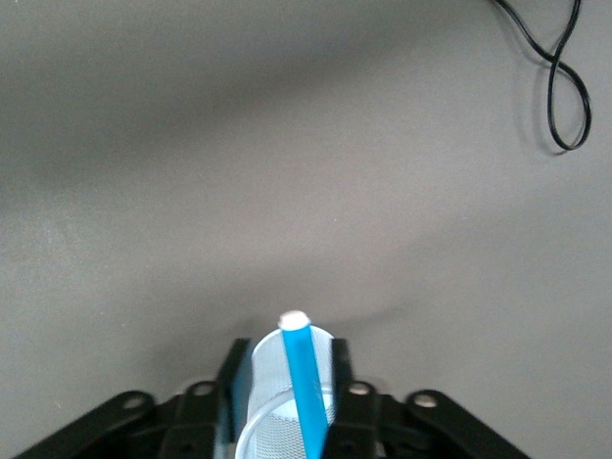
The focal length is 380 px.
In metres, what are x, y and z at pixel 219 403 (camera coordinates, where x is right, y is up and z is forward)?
(-0.026, -0.052, 0.113)

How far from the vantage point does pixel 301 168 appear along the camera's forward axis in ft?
0.968

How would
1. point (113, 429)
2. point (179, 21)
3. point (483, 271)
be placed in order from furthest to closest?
point (483, 271)
point (179, 21)
point (113, 429)

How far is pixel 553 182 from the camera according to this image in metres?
0.320

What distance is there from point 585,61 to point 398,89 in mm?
162

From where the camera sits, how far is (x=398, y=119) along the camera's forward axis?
0.299 m

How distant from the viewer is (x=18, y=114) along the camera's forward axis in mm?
269

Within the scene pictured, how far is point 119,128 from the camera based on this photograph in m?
0.277

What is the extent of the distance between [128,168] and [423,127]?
0.229m

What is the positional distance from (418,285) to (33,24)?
345mm

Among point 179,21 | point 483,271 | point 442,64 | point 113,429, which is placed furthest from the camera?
point 483,271

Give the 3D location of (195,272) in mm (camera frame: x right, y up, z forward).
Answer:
(-86, -34, 295)

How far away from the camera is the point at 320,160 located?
0.971 feet

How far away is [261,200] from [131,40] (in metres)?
0.147

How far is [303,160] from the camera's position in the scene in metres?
0.295

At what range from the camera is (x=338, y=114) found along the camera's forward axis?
294 mm

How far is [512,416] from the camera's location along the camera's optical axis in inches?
13.38

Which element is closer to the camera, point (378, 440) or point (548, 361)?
point (378, 440)

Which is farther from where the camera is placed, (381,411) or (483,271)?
(483,271)

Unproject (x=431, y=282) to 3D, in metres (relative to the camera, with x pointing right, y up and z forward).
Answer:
(0.105, -0.044, 0.317)

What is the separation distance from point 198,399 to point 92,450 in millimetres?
29

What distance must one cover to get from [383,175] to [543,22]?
0.590ft

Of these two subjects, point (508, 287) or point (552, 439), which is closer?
point (508, 287)
